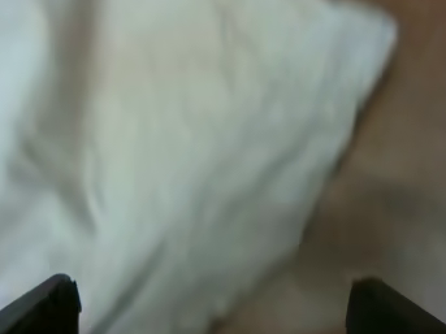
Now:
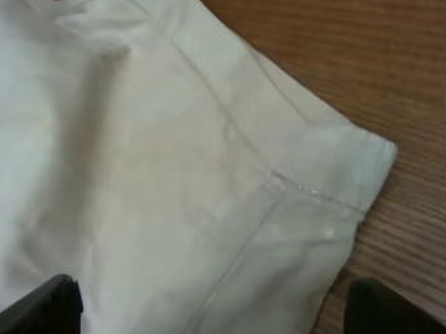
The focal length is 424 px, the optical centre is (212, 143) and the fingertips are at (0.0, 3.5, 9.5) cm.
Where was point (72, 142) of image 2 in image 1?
[65, 46]
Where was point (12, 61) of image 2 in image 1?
out of view
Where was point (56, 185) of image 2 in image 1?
[52, 89]
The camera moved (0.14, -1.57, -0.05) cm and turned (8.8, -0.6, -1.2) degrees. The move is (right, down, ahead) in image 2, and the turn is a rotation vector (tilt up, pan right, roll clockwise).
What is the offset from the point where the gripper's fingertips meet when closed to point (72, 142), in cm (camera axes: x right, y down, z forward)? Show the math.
Match in image 1: (65, 46)
Lens distortion: small
Without the rotation = (65, 46) rotated by (-8.8, 0.6, 1.2) degrees = (75, 110)
Shift in y = 110 - 142 = -32 px
Pixels from centre = 110 - 143 = -33 px
Depth = (focal length · move down - pixels from centre · move ahead) / shift = (424 · (-1.57) - (-33) · (-0.05)) / (-32) = (-665.68 - 1.65) / (-32) = -667.33 / (-32) = 20.9 cm
Right of the camera = (x - centre x) · depth / focal length = (72 - 212) · 20.9 / 424 = -6.9 cm
Down from the camera = (y - centre y) · depth / focal length = (142 - 143) · 20.9 / 424 = 0.0 cm
From the fingertips = (right, down, depth) - fingertips = (-6.9, 0.0, 20.9) - (0.0, 3.5, 9.5) = (-6.9, -3.5, 11.4) cm
Would closing now pinch that exact spot? no
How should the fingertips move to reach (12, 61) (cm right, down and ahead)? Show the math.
Match in image 1: out of view, so can't triangulate
Depth ≈ 20.6 cm
Right of the camera = (x - centre x) · depth / focal length = (12 - 212) · 20.6 / 424 = -9.7 cm
Down from the camera = (y - centre y) · depth / focal length = (61 - 143) · 20.6 / 424 = -4.0 cm
From the fingertips = (right, down, depth) - fingertips = (-9.7, -4.0, 20.6) - (0.0, 3.5, 9.5) = (-9.7, -7.5, 11.1) cm
Would closing now pinch that exact spot? no
